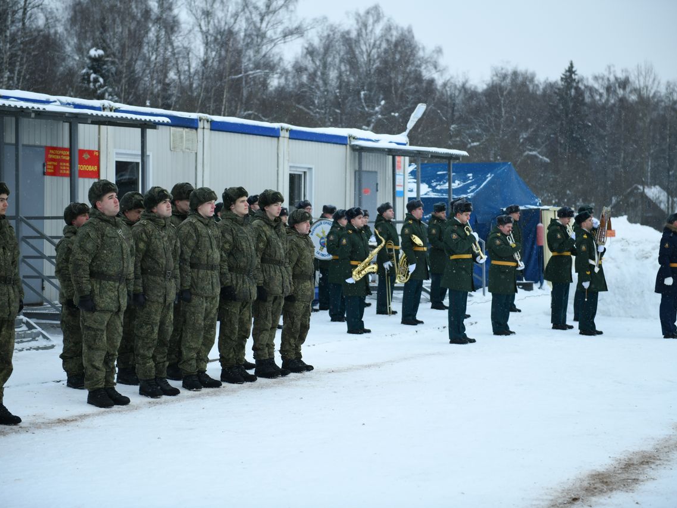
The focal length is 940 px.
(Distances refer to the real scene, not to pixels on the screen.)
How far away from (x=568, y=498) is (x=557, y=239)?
9216 mm

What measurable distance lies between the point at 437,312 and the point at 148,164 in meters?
5.51

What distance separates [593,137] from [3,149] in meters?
54.2

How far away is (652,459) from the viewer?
248 inches

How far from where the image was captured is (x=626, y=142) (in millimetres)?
59256

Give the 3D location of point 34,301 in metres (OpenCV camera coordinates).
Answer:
(-4.28, 0.66, 13.23)

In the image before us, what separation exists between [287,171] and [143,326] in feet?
27.8

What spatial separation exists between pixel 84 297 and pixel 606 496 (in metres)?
4.34

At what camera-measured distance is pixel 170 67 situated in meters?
40.2

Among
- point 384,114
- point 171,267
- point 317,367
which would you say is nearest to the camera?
point 171,267

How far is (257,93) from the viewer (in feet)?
143

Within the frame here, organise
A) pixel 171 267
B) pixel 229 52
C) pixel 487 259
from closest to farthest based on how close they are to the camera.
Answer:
pixel 171 267 < pixel 487 259 < pixel 229 52

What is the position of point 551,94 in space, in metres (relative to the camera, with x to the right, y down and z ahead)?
(14.29, -10.70, 63.00)

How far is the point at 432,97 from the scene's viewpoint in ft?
173

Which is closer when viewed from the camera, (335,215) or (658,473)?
(658,473)

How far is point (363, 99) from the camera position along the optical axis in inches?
1917

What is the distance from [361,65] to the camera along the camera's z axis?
163ft

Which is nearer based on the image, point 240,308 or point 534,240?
point 240,308

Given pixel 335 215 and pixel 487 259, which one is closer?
pixel 335 215

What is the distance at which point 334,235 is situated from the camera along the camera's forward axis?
1452 cm

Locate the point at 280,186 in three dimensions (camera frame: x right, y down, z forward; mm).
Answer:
(-1008, -1162, 16234)

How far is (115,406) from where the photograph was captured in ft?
25.9

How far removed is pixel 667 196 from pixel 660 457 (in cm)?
5470
